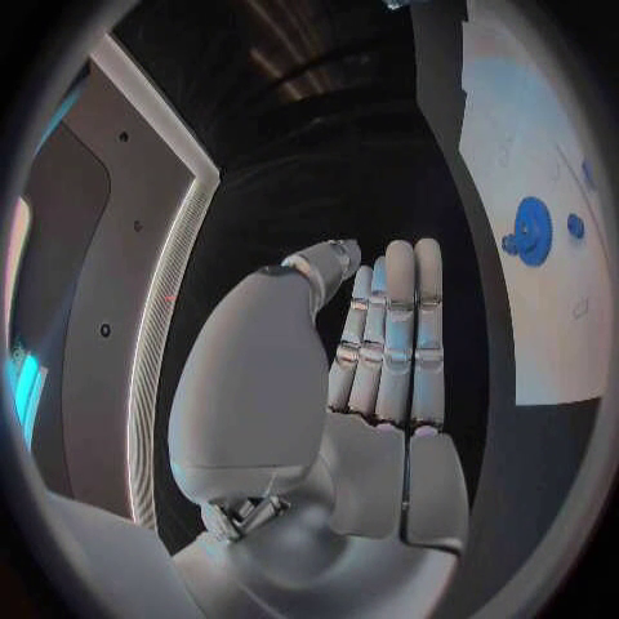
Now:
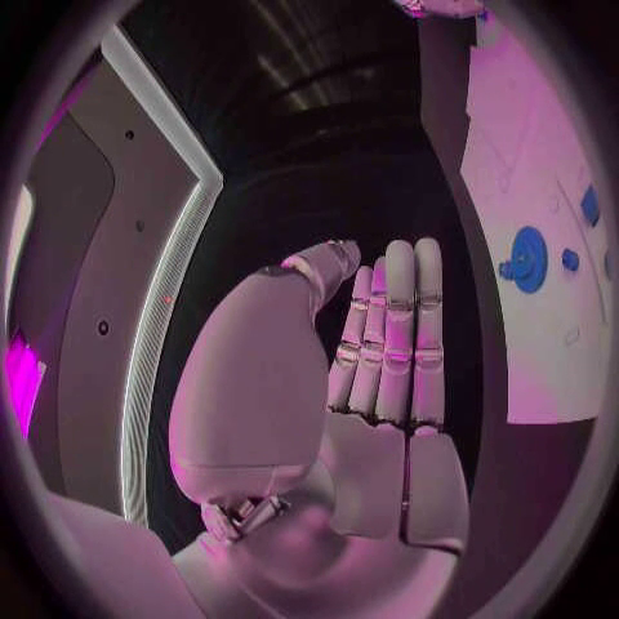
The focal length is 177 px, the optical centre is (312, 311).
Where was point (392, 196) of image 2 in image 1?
[391, 181]
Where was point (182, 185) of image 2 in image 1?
[179, 182]
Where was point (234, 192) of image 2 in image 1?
[231, 187]
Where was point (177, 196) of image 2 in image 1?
[174, 194]
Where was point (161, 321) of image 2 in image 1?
[163, 320]
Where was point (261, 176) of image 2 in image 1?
[257, 168]
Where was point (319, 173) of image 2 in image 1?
[316, 162]
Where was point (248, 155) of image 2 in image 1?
[244, 149]
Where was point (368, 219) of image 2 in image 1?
[367, 205]
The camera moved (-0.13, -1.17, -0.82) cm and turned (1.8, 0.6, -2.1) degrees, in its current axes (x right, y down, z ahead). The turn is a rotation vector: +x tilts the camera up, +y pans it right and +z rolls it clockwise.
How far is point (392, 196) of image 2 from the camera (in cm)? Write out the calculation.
In image 1: (391, 181)
Lens distortion: too large to triangulate
Estimated depth ≈ 65.0 cm
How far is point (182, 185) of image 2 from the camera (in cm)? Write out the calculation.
In image 1: (179, 182)
Lens distortion: too large to triangulate
Estimated depth ≈ 96.8 cm
